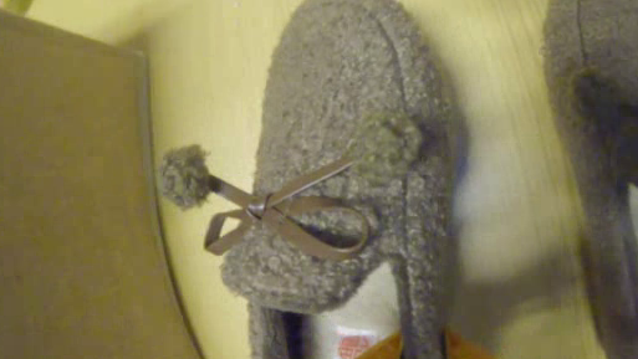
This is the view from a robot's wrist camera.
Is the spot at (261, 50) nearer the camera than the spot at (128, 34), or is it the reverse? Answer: spot at (261, 50)
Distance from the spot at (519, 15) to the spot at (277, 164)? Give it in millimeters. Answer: 148
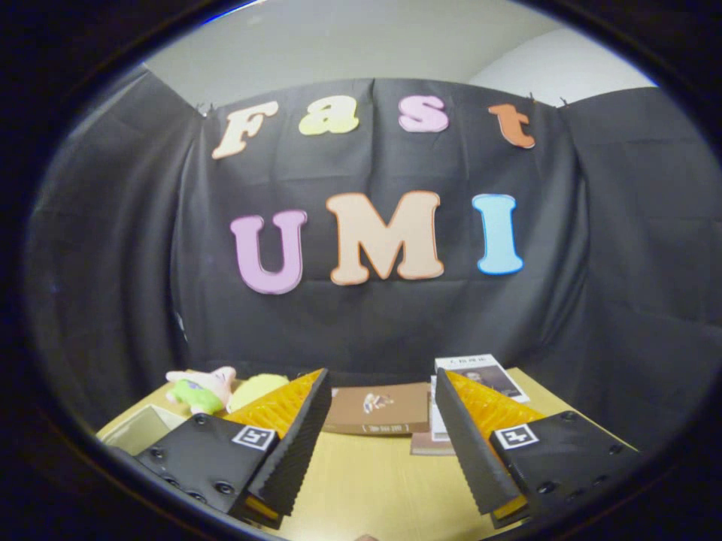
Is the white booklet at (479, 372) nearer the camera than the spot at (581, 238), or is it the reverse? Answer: white booklet at (479, 372)
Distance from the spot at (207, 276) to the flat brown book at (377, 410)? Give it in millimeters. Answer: 802
